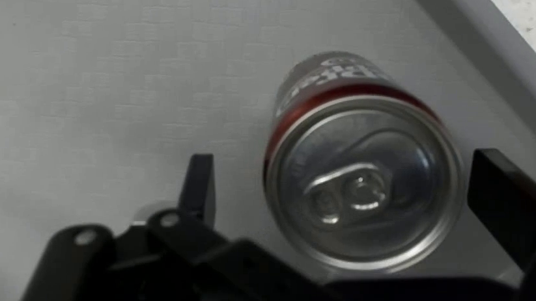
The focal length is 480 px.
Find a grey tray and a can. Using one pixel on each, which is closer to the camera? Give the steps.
Grey tray: pixel (70, 61), depth: about 25.1 cm
Can: pixel (363, 171), depth: about 14.7 cm
Comparison: 14.7 < 25.1
Closer to the camera: can
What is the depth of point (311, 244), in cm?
15.4
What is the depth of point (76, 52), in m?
0.250
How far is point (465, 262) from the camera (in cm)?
24.9
